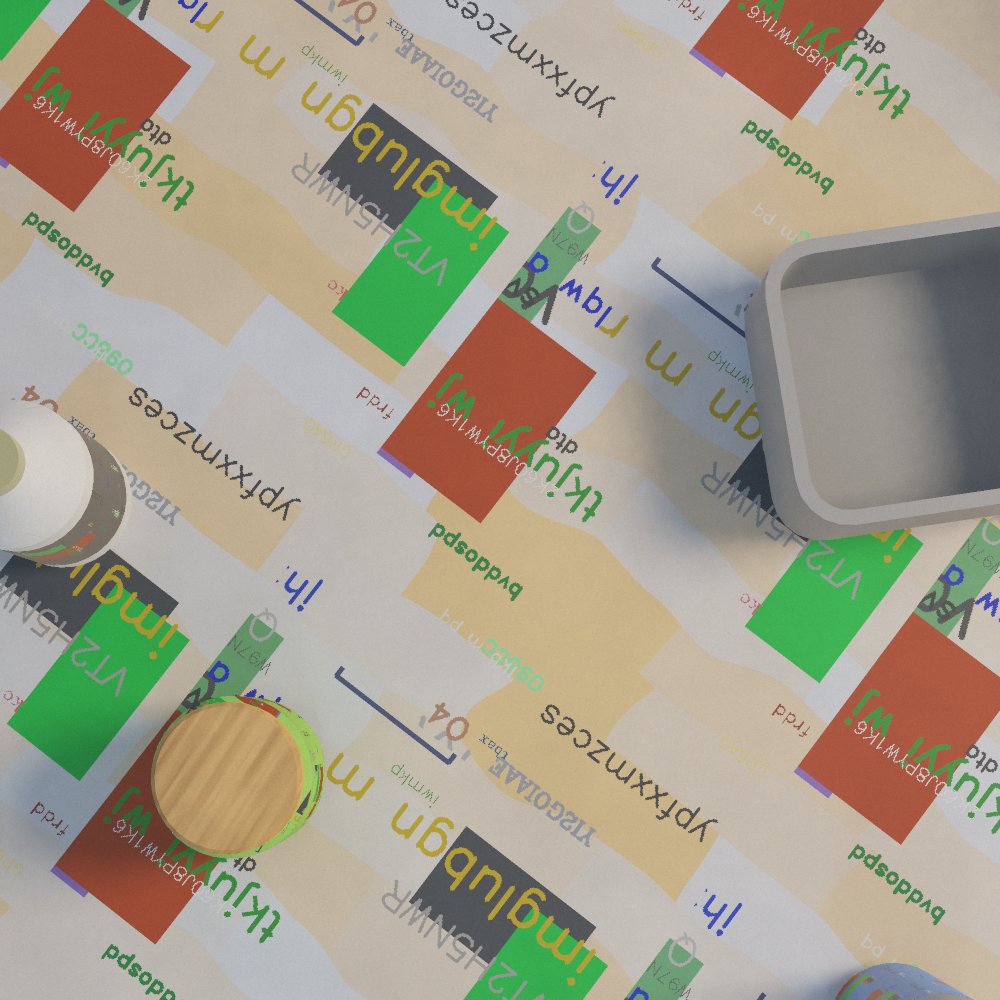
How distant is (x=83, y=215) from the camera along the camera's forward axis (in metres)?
1.06

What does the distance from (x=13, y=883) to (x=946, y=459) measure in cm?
52.0

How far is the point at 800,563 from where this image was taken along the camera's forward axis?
1038 millimetres

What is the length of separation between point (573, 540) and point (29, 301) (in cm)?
30.8

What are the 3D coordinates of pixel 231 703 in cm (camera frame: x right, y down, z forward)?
(-12.3, 9.3, 93.1)

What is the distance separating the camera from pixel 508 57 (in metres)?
1.07

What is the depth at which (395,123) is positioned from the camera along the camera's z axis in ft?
3.48

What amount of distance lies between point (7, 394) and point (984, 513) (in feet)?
1.64

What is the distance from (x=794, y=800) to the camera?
1.02 meters

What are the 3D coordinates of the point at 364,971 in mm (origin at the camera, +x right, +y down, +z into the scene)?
(-68, 236, 1015)

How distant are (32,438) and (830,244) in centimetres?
38.5

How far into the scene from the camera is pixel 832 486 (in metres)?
1.04

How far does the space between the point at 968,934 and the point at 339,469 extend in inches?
15.55

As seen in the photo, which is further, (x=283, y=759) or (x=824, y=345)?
(x=824, y=345)

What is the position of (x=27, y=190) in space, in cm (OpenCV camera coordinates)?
(-24.6, -16.1, 105.8)

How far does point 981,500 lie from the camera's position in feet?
3.15

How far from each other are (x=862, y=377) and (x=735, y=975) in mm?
310

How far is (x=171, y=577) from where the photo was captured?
1036 millimetres

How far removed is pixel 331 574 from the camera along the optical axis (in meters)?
1.04

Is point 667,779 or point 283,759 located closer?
point 283,759

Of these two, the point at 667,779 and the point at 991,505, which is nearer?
the point at 991,505
